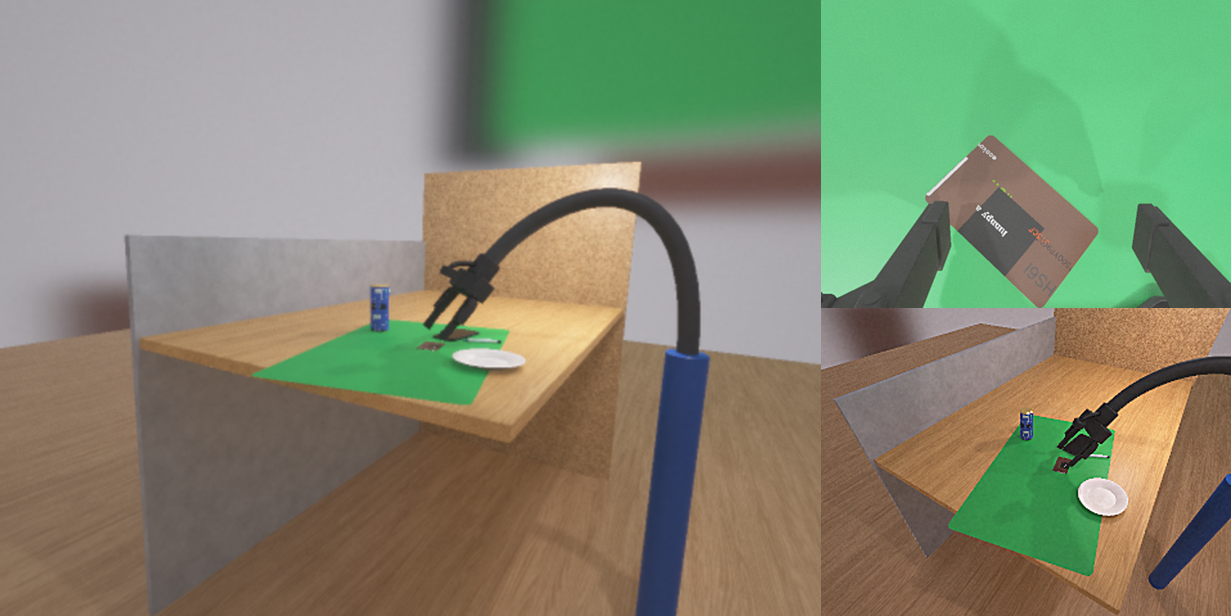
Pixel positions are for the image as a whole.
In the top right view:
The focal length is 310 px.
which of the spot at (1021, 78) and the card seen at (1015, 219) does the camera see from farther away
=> the spot at (1021, 78)
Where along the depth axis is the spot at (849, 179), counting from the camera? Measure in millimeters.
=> 167 mm
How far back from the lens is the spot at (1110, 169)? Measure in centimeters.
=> 19.0 cm
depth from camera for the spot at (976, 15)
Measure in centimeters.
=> 21.5 cm
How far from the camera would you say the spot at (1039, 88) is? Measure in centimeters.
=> 20.2 cm
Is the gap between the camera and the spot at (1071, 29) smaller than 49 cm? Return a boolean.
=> true
